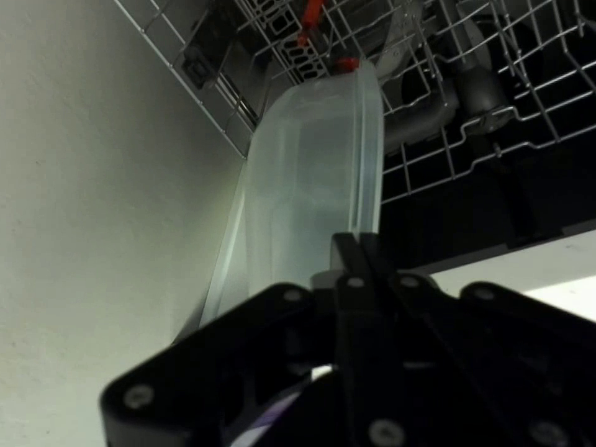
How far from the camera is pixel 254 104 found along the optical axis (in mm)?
592

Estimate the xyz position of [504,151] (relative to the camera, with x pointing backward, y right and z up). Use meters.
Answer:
(-0.575, 0.254, 0.089)

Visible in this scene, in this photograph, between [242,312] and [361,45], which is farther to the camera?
[361,45]

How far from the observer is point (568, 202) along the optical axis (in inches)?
20.39

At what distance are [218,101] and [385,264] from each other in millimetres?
446

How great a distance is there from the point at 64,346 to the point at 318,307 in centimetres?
30.3

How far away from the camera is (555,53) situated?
59.7 centimetres

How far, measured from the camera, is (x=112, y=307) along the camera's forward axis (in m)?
0.403

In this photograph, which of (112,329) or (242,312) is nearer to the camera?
(242,312)

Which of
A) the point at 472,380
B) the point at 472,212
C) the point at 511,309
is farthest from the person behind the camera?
the point at 472,212

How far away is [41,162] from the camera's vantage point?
1.248ft

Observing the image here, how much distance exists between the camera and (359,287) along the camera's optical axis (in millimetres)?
126

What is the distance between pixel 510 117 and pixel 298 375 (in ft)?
1.847

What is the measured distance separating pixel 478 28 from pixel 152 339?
564 millimetres

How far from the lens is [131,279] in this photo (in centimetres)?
43.2

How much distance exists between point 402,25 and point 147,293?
0.473 m

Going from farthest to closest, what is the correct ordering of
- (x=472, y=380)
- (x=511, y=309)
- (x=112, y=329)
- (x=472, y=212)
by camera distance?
(x=472, y=212)
(x=112, y=329)
(x=511, y=309)
(x=472, y=380)

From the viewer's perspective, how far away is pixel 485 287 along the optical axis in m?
0.124

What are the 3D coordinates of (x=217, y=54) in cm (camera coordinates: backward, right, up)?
(-52.9, -9.4, 19.8)

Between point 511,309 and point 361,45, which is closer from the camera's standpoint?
point 511,309

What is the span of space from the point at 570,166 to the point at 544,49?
175 millimetres

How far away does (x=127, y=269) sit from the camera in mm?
432

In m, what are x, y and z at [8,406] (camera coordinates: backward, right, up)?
(-0.298, -0.195, -0.123)
